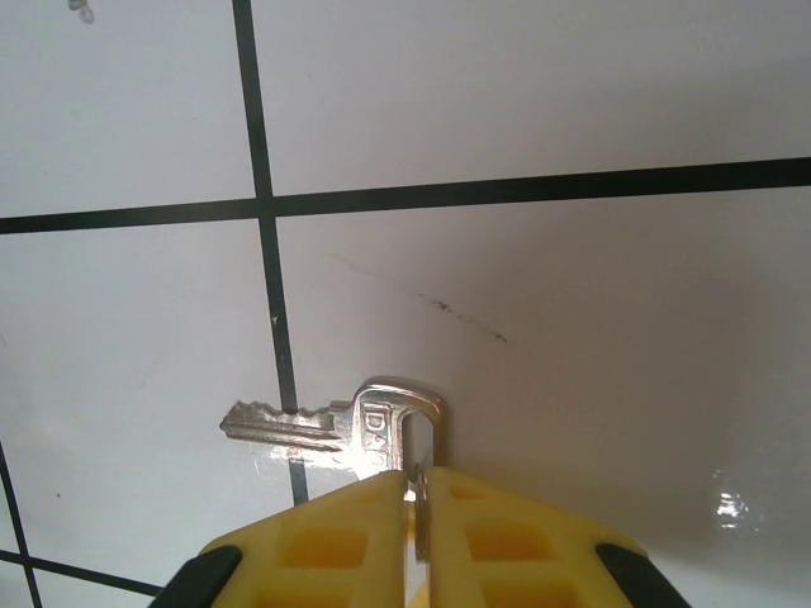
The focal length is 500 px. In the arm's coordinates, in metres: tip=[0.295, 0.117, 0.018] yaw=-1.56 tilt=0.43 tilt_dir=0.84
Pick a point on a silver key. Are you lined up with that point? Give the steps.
Silver key: pixel (317, 424)
Going straight down, the gripper lands at: (429, 472)
Error right in the image: about -0.025 m
Error up in the image: about 0.008 m
Image right, in the arm's axes = (cos(yaw), sin(yaw)) = (cos(-1.56), sin(-1.56)) = (0.011, -1.000)
Image up, in the arm's axes = (-sin(yaw), cos(yaw)) = (1.000, 0.011)
Move = error right * image right + error up * image up = -0.025 * (0.011, -1.000) + 0.008 * (1.000, 0.011) = (0.008, 0.025) m
Goal = tip + move = (0.295, 0.117) + (0.008, 0.025) = (0.303, 0.142) m
Distance to move = sqrt(0.008^2 + 0.025^2) = 0.026 m
Lined up (within 0.02 m)? 0.026 >= 0.02, so no
